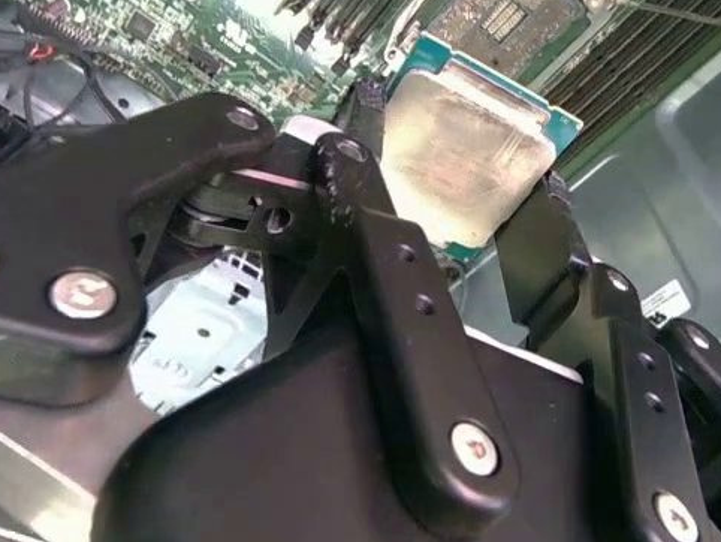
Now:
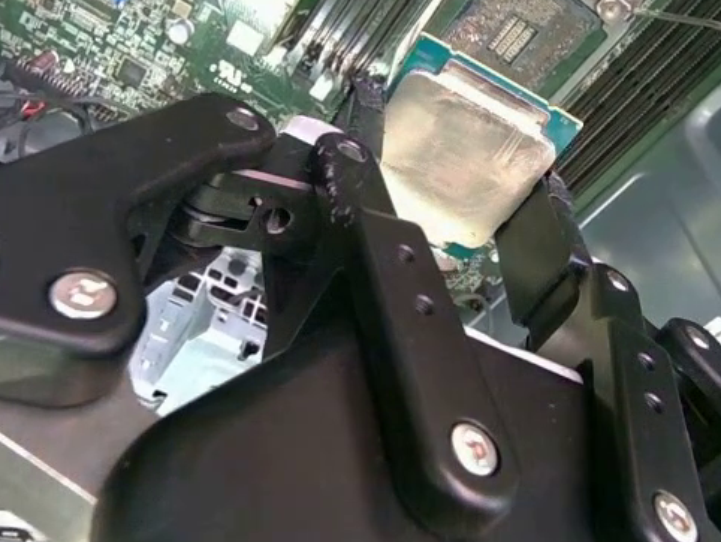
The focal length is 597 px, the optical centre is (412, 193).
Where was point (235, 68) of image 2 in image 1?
[241, 28]
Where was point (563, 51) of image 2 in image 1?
[549, 35]
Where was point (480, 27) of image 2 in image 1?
[475, 6]
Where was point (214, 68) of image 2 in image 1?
[221, 27]
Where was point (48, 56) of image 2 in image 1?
[60, 3]
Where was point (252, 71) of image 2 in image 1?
[257, 32]
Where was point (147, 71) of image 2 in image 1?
[156, 25]
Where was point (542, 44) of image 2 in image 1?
[531, 26]
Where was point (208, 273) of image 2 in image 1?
hidden
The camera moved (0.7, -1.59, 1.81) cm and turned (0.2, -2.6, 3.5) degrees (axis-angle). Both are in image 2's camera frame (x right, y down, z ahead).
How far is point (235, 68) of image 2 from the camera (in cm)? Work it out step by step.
Same point in image 1: (241, 28)
Lens distortion: small
With the camera's turn undone = (241, 28) rotated by (-0.2, 2.6, -3.5) degrees = (261, 42)
Disparity in x = 261 - 235 = 26 px
Pixels from centre = 261 - 412 = -151 px
Depth = (focal length × move right - pixels from centre × move ahead) / disparity = (597 × 0.7 - (-151) × 1.81) / 26 = (417.9 - (-273.31)) / 26 = 691.21 / 26 = 26.6 cm
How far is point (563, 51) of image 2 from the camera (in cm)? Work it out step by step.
Same point in image 1: (549, 35)
Lens distortion: small
With the camera's turn undone = (549, 35) rotated by (-0.2, 2.6, -3.5) degrees = (568, 26)
Disparity in y = 26 - 51 = -25 px
Pixels from centre = 26 - 193 = -167 px
Depth = (focal length × move down - pixels from centre × move ahead) / disparity = (597 × (-1.59) - (-167) × 1.81) / (-25) = (-949.23 - (-302.27)) / (-25) = -646.96 / (-25) = 25.9 cm
